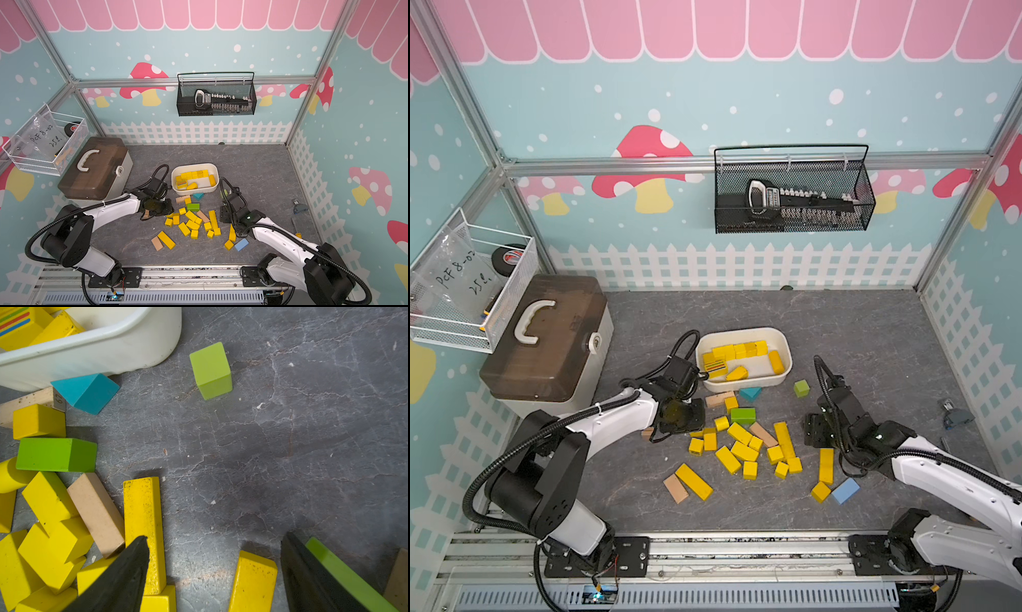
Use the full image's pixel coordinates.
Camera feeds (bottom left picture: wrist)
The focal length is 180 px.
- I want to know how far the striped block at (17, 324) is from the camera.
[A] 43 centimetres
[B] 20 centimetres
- [B] 20 centimetres
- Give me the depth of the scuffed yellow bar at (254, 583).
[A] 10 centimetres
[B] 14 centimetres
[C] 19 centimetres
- [B] 14 centimetres
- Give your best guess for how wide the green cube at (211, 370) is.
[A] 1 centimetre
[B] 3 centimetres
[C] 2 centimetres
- [B] 3 centimetres
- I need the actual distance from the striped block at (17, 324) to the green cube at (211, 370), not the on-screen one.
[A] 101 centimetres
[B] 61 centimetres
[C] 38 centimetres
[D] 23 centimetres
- [D] 23 centimetres
